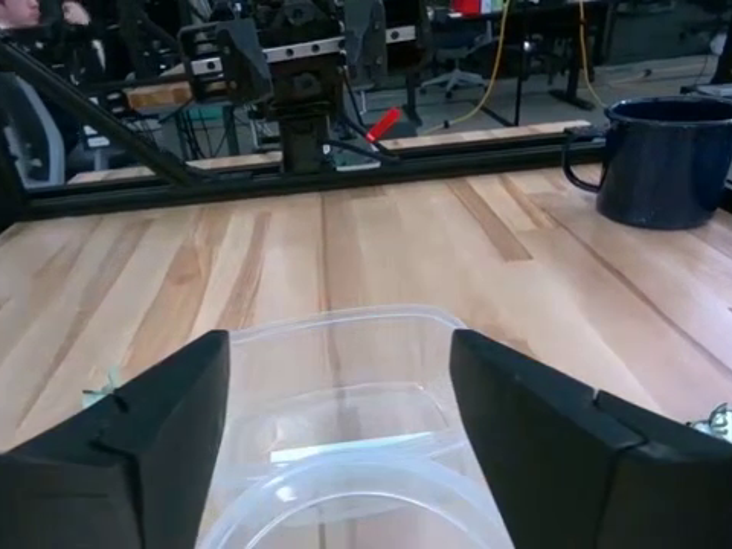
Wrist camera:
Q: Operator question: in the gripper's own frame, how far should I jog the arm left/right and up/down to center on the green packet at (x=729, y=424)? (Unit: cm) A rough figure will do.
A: It's 18 cm to the right and 9 cm down.
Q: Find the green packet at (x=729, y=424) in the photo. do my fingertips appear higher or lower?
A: The fingertips are higher in the photo.
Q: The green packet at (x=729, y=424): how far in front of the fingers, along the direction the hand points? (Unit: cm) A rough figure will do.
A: The green packet at (x=729, y=424) is 9 cm ahead.
